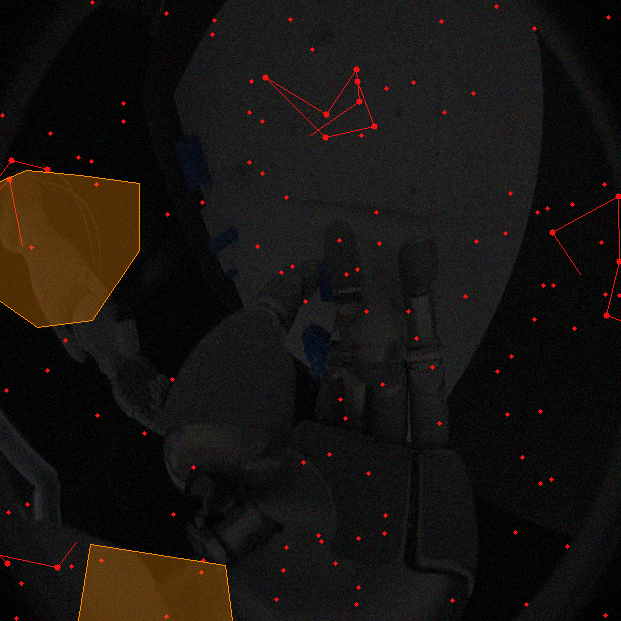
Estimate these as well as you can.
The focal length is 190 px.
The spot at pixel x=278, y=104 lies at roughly 10.3 cm from the camera.
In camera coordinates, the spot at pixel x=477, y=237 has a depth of 7.4 cm.
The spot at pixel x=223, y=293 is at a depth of 52.1 cm.
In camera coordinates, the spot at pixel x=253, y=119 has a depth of 12.6 cm.
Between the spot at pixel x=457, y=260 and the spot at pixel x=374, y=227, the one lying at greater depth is the spot at pixel x=374, y=227.
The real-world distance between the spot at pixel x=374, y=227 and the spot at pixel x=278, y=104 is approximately 9.8 cm.
